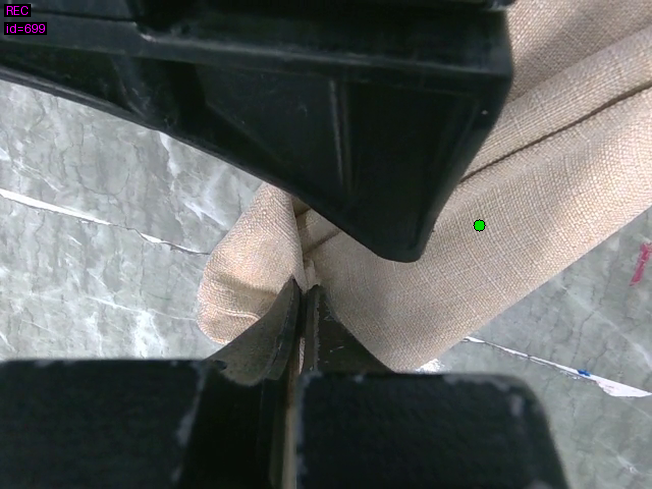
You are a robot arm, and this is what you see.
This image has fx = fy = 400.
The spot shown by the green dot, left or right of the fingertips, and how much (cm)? right by 6
